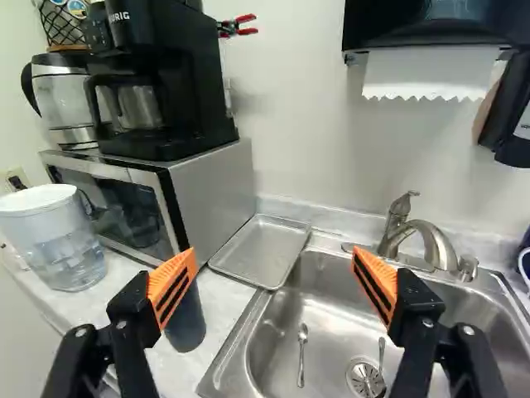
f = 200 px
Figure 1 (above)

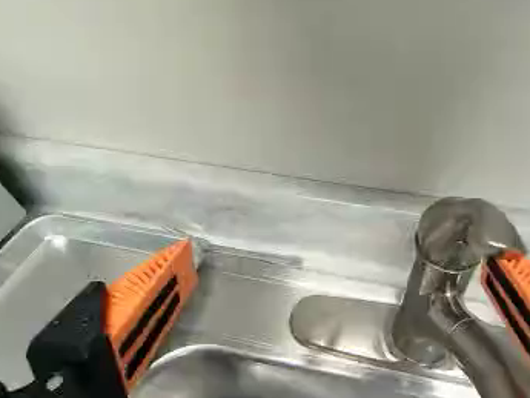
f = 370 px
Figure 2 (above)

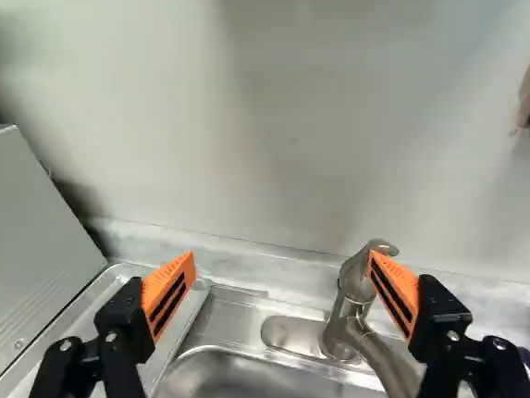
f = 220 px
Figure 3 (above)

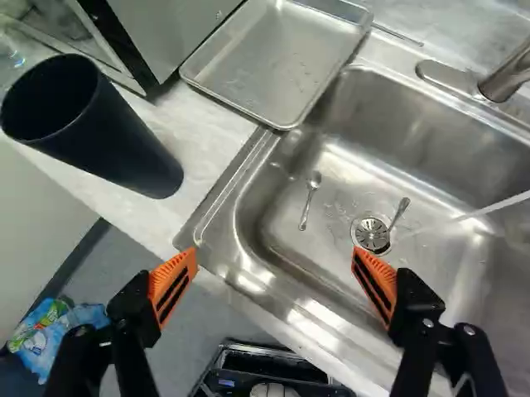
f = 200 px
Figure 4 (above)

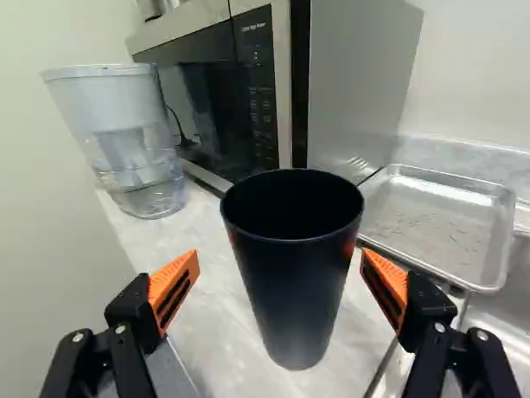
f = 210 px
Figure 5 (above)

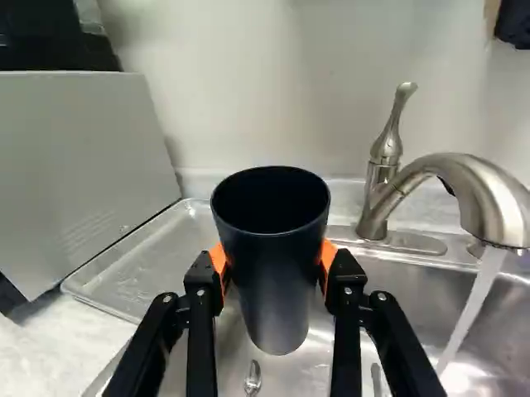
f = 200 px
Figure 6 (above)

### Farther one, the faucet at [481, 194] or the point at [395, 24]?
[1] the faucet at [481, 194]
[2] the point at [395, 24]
2

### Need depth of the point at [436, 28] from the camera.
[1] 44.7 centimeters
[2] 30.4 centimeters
2

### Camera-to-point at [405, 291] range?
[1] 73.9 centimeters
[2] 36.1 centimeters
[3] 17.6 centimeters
2

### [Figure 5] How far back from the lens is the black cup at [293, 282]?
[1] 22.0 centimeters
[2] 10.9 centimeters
2

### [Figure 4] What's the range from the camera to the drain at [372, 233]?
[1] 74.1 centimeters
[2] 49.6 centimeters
2

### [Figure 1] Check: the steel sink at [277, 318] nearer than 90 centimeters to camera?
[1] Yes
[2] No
1

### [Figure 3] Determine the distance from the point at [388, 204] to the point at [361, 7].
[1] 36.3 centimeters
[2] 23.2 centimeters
2

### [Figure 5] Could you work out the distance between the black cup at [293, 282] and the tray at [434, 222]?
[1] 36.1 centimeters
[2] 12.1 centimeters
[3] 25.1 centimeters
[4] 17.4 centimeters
1

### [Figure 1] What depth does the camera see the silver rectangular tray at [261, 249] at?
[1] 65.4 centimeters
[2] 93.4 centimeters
1

